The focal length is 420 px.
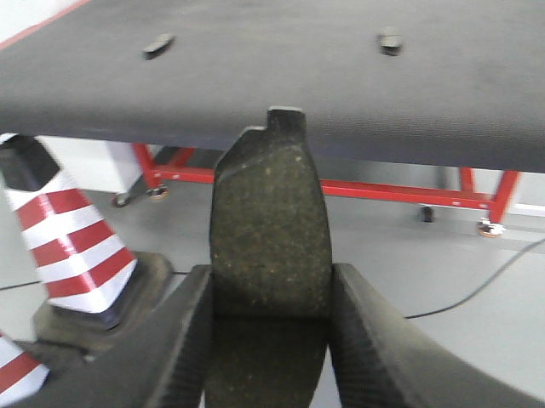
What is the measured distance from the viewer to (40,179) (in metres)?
1.041

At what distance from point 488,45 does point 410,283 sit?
880 millimetres

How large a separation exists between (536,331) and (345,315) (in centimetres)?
144.1

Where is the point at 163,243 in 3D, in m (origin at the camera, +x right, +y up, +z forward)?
(-0.425, -0.210, 1.661)

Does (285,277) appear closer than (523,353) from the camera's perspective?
Yes

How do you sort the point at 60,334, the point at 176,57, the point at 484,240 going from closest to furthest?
the point at 176,57
the point at 60,334
the point at 484,240

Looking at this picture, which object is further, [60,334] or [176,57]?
[60,334]

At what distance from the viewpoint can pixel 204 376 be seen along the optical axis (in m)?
0.108

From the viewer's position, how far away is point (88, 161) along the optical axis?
1.632m

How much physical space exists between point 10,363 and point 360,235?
115.6 centimetres

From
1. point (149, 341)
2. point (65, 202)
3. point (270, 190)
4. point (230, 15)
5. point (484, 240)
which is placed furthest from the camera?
point (484, 240)

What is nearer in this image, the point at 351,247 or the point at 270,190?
the point at 270,190

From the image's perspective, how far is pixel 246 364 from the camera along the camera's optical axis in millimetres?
114

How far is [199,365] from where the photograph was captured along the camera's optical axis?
97 mm

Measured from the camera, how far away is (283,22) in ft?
3.093

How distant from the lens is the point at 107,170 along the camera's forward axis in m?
1.639

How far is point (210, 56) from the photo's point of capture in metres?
0.847

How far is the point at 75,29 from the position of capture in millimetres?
1051

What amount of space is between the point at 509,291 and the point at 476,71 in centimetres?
95.5

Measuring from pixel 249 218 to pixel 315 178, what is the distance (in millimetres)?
21

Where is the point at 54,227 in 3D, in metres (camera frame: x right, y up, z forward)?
(-0.573, -0.098, 1.117)

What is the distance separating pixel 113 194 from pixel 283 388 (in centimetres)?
188.6

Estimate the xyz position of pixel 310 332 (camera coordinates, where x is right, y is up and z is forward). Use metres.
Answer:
(0.011, -0.039, 0.115)
